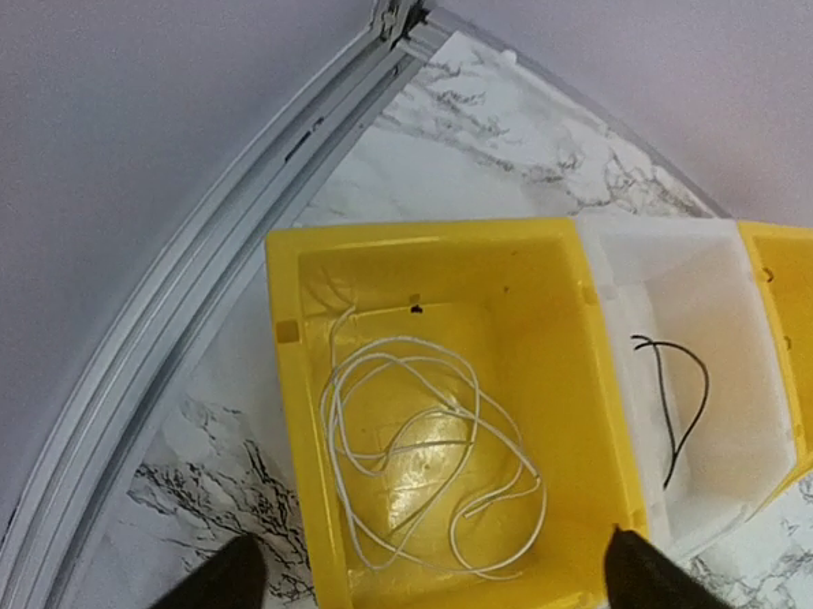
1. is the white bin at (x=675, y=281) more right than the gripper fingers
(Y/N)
Y
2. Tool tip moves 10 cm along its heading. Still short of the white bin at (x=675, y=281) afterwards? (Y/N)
Y
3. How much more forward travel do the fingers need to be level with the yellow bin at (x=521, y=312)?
About 13.2 cm
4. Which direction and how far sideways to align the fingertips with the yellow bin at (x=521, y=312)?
Right: 4.0 cm
